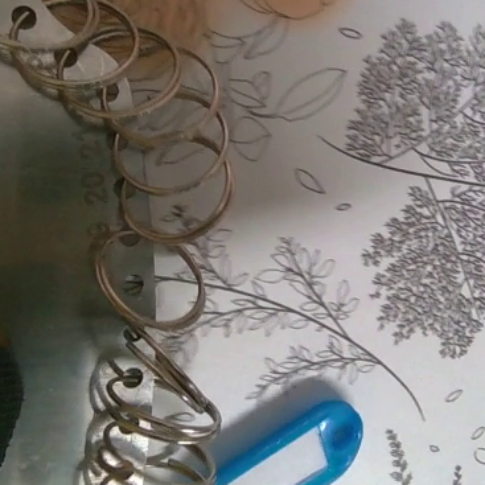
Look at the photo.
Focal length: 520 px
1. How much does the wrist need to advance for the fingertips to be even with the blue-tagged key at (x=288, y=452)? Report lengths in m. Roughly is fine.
Close to 0.01 m.
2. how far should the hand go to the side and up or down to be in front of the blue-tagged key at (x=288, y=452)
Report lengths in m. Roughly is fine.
Shift it 0.01 m to the right and 0.04 m down.
